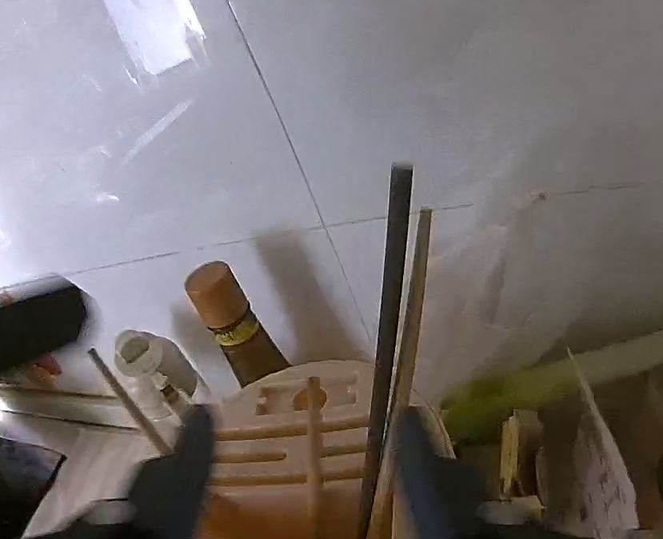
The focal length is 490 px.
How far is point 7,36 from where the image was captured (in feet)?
0.880

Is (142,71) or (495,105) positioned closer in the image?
(495,105)

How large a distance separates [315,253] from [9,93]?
0.265 metres

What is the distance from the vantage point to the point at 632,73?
0.206 m

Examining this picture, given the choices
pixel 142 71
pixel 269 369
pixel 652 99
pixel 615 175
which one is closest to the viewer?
pixel 652 99

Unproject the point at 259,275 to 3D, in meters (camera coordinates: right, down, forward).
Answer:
(-0.053, 0.004, 0.360)

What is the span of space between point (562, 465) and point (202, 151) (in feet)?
1.012

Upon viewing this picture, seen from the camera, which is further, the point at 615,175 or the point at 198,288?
the point at 198,288

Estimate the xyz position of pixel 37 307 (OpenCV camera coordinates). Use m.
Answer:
(-0.069, 0.008, 0.102)

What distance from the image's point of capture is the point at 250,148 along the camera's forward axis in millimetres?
294

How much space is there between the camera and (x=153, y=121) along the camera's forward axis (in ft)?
0.969

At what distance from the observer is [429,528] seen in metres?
0.082

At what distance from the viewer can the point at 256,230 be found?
335mm

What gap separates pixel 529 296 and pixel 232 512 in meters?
0.215

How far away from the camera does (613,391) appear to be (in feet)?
0.922

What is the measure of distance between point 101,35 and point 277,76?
0.390 ft

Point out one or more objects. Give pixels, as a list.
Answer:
- dark stick [388, 341]

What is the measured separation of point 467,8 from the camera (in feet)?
0.698
